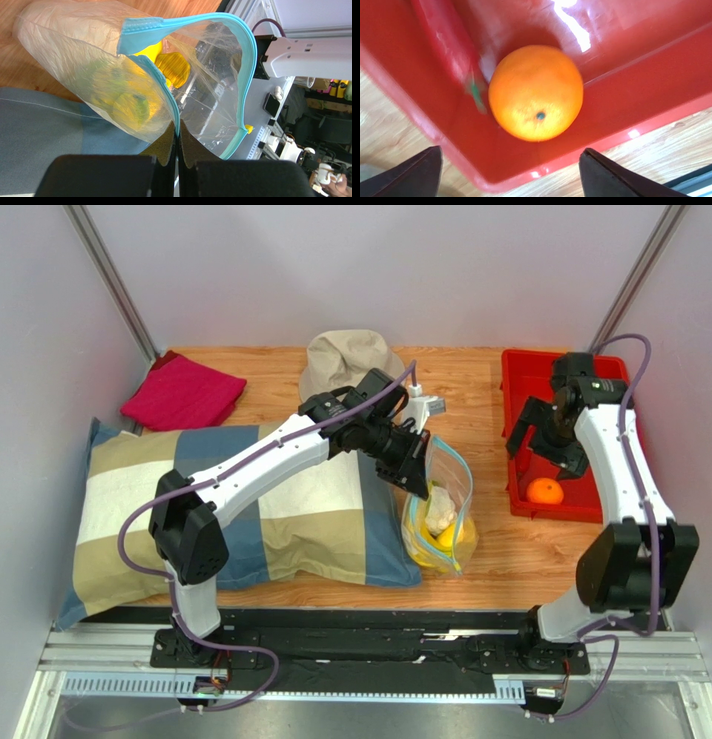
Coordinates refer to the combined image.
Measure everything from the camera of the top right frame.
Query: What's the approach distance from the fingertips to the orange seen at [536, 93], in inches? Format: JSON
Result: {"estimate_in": 2.2}
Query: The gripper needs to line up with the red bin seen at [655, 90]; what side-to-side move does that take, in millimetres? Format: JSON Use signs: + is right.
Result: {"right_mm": 116}
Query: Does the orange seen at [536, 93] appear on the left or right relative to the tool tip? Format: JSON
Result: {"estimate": "right"}
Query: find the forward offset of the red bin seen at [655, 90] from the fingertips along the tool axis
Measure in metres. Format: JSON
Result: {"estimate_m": 0.073}
